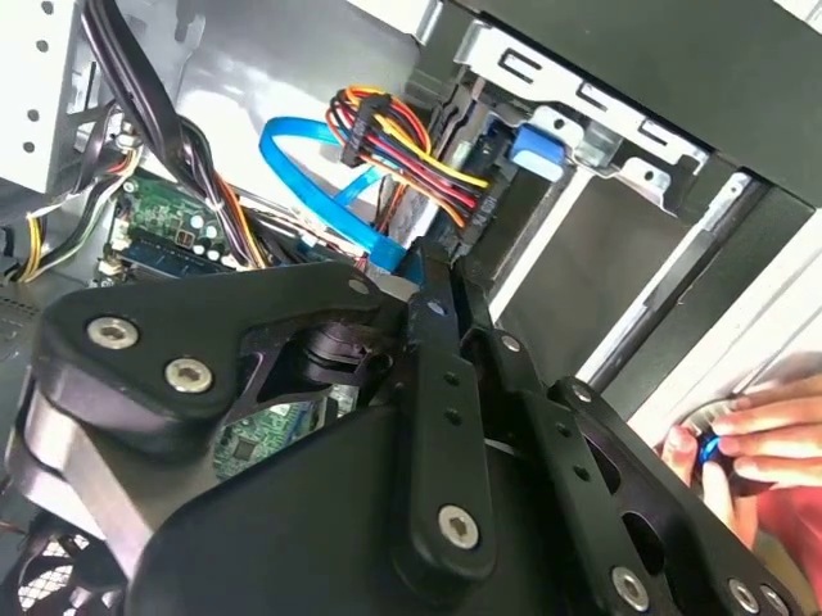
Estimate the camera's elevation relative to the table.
About 322 mm.
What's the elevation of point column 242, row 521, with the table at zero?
About 282 mm.
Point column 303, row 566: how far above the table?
About 286 mm.
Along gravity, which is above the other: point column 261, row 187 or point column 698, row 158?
Point column 698, row 158.
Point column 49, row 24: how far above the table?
About 162 mm.
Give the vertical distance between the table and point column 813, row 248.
About 0 mm.
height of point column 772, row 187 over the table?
About 175 mm.
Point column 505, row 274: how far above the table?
About 153 mm.
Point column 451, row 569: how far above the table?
About 287 mm.
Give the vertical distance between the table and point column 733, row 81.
About 175 mm.
